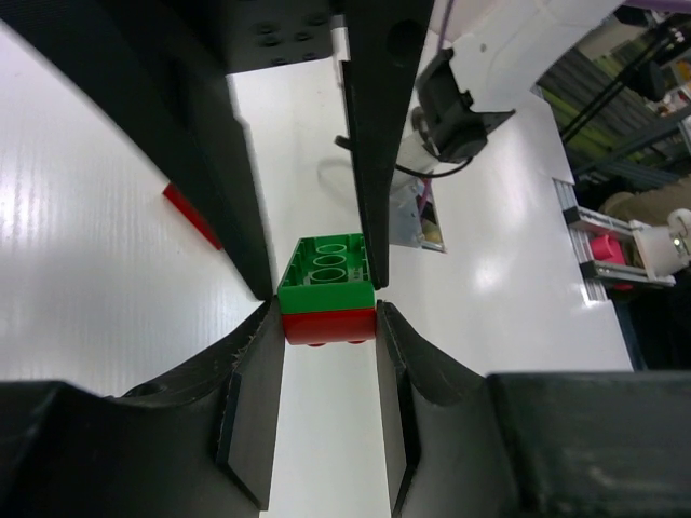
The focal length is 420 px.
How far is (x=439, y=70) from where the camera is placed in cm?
37.6

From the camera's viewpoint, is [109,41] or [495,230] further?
[495,230]

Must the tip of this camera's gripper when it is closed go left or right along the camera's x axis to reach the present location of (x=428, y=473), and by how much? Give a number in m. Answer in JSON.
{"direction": "right", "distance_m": 0.018}

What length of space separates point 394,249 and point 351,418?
0.614 ft

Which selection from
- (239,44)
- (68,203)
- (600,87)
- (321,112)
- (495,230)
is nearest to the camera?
(239,44)

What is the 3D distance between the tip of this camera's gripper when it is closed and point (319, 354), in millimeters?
234

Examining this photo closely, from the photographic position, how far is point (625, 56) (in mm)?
4376

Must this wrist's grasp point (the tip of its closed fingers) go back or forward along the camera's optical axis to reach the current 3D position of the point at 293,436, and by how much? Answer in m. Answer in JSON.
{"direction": "forward", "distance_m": 0.184}

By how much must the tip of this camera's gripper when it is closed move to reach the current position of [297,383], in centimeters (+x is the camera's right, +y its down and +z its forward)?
(-3.7, 8.5, 20.2)

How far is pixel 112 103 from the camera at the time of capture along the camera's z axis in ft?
0.296

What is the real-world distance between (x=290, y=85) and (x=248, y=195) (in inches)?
14.31

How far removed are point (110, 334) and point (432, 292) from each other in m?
0.328

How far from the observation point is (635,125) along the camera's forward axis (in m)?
4.277

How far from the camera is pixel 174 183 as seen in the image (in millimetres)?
108

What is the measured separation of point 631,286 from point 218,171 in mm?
1005

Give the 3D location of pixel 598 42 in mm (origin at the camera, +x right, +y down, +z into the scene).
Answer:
(2540, -2212, 4268)

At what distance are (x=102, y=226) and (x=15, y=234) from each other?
1.93 inches

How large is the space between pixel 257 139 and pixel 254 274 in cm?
30.4

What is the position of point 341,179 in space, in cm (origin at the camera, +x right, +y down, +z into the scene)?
(-0.9, -8.7, 46.1)

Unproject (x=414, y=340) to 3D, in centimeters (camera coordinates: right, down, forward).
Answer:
(1.6, 2.0, 10.4)

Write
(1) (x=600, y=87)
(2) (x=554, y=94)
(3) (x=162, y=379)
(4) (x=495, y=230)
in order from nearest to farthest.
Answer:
(3) (x=162, y=379) → (4) (x=495, y=230) → (2) (x=554, y=94) → (1) (x=600, y=87)

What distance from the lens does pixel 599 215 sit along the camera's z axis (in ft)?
2.761

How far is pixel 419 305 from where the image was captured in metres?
0.467

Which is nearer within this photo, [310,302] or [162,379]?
[162,379]

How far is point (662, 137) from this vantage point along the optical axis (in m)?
2.543

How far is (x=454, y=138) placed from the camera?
15.39 inches

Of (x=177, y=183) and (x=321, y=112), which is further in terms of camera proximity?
(x=321, y=112)
